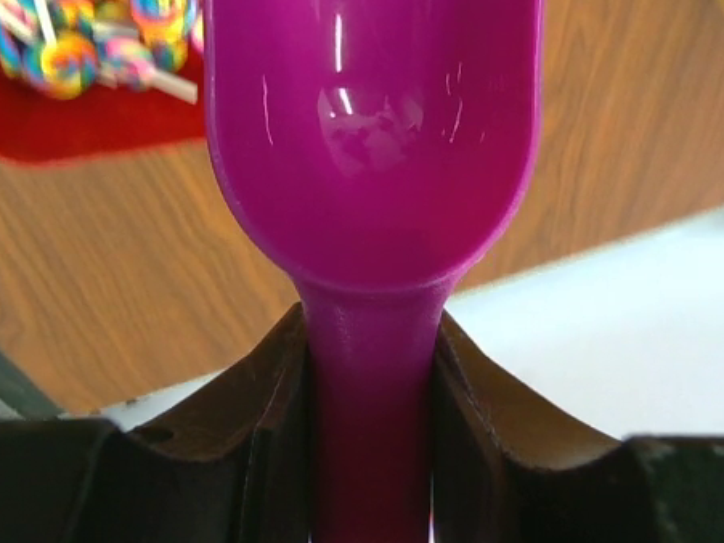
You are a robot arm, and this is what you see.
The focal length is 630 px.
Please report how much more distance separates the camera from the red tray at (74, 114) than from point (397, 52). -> 5.7 in behind.
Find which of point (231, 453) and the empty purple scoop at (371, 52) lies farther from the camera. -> Farther: the empty purple scoop at (371, 52)
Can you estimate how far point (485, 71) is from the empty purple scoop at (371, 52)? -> Estimated: 0.8 in.
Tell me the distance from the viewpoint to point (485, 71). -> 4.1 in.
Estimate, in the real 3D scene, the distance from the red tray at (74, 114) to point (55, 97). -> My estimate is 0.4 in.
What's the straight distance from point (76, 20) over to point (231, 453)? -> 8.6 in
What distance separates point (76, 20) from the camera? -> It's roughly 9.0 in from the lens.
